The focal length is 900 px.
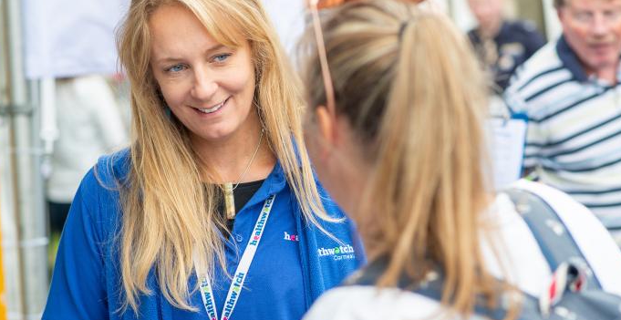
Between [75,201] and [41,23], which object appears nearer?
[75,201]

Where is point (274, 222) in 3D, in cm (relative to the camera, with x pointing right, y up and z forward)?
(-9, -16, 223)

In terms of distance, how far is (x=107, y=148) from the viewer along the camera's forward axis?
526 centimetres

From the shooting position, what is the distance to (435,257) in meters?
1.31

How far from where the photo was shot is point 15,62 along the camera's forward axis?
3299 millimetres

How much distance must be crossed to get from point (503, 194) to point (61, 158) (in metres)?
4.20

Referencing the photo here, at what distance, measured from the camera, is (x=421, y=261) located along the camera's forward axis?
4.25 ft

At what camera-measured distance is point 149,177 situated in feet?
7.35

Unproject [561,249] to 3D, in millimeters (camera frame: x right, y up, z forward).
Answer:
(387, -138, 1380)

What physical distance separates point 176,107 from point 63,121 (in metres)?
3.26

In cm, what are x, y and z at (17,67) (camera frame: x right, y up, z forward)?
(-108, 34, 332)

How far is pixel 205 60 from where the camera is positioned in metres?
2.17

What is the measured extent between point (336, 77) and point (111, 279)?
3.43 ft

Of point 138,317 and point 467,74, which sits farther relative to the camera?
point 138,317

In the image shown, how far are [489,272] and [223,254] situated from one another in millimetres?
1006

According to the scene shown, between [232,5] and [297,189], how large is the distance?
48 cm

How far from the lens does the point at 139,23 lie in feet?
7.18

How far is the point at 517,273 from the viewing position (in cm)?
132

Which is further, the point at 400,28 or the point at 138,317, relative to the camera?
the point at 138,317

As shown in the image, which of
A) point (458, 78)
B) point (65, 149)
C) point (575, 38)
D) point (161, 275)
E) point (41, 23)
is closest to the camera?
point (458, 78)

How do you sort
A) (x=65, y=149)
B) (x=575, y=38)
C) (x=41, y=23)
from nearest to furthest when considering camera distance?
(x=41, y=23), (x=575, y=38), (x=65, y=149)

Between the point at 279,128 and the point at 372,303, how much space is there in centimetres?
113

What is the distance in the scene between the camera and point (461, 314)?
1230mm
